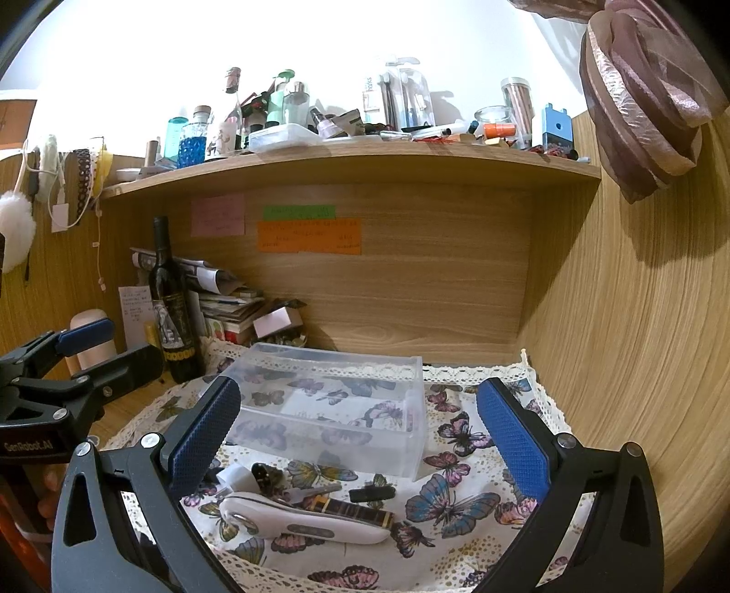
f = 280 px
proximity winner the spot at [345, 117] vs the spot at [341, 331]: The spot at [345, 117].
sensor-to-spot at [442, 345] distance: 20.8 inches.
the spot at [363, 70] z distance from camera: 14.9 inches.
